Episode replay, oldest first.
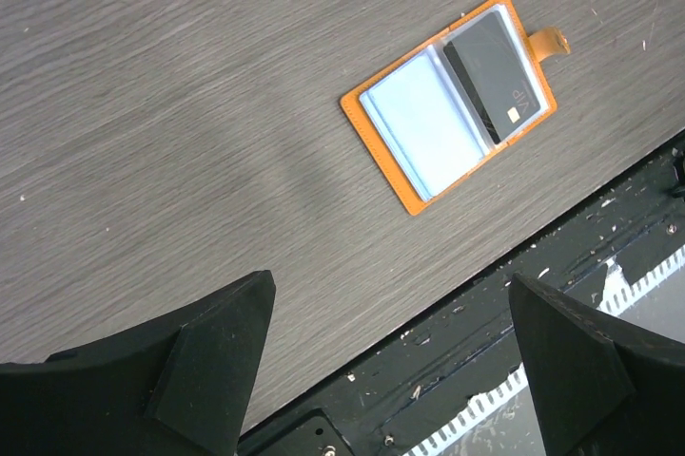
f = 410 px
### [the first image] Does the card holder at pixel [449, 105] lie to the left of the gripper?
No.

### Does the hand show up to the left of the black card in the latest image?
Yes.

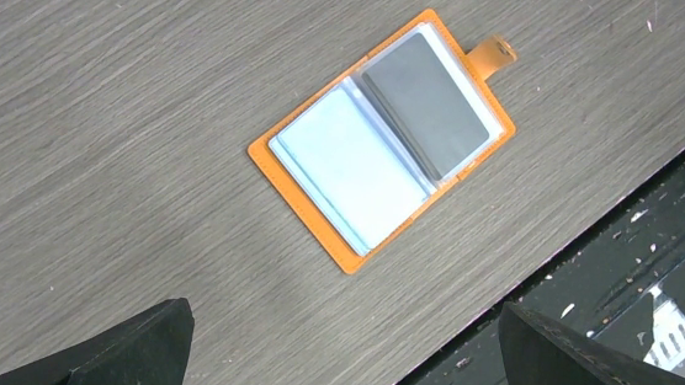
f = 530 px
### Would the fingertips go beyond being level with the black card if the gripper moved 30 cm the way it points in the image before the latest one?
Yes.

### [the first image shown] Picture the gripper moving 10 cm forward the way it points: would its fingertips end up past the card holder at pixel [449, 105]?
No.

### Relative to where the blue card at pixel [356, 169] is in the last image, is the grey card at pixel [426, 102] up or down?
Up.

